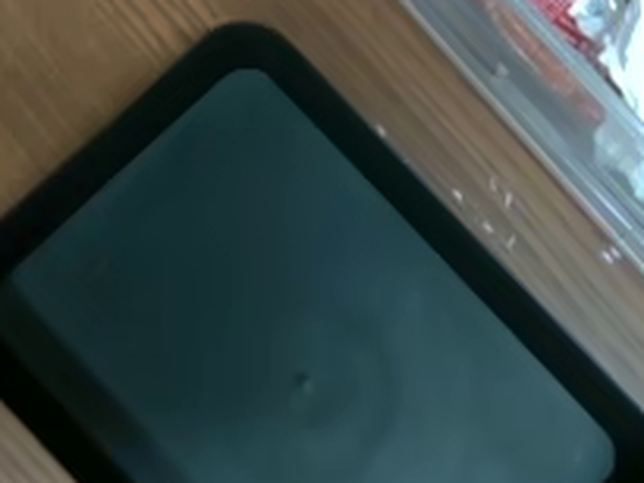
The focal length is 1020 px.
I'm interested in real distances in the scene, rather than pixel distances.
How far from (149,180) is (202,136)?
0.03 m

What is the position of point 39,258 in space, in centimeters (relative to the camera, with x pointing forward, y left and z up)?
(45.2, 12.5, -0.8)

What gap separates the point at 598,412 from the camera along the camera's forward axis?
1.493 feet

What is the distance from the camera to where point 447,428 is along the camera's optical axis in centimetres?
45.2

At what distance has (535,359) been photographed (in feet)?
1.50

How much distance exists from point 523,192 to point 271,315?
127 mm

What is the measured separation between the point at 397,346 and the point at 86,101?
178 mm

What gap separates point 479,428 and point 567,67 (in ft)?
0.56

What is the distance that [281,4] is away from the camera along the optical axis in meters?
0.47

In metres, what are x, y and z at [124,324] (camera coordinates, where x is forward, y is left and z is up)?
(0.451, 0.087, -0.037)

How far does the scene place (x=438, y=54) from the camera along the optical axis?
1.548 ft

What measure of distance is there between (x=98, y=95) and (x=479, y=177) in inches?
6.94

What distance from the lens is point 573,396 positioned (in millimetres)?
456

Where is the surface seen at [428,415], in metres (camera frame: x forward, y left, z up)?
(0.452, -0.047, -0.077)

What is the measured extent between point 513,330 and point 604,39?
0.438 feet

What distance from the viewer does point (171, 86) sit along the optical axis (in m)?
0.46

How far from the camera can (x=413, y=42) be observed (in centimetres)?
47.2

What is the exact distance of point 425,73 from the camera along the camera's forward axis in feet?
1.54
